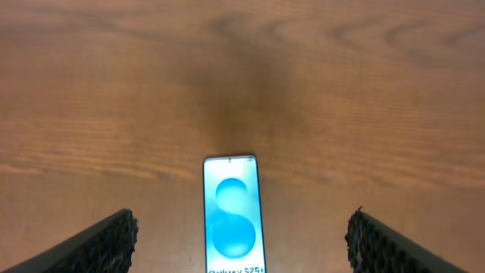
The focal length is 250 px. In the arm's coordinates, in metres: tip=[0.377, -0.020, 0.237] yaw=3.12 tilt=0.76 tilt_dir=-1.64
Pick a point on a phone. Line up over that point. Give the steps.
Phone: pixel (235, 240)
Where the gripper would land: (235, 217)
Error right in the picture: about 0.001 m
Error up in the picture: about -0.028 m
Picture right, in the arm's axes = (cos(yaw), sin(yaw)) = (cos(3.12), sin(3.12)) = (-1.000, 0.022)
Picture up, in the arm's axes = (-sin(yaw), cos(yaw)) = (-0.022, -1.000)
Move = error right * picture right + error up * picture up = 0.001 * (-1.000, 0.022) + (-0.028) * (-0.022, -1.000) = (0.000, 0.028) m
New position = tip + move = (0.377, -0.020) + (0.000, 0.028) = (0.377, 0.008) m
Length of the move = sqrt(0.000^2 + 0.028^2) = 0.028 m
Already lined up (within 0.02 m)? 0.028 >= 0.02, so no
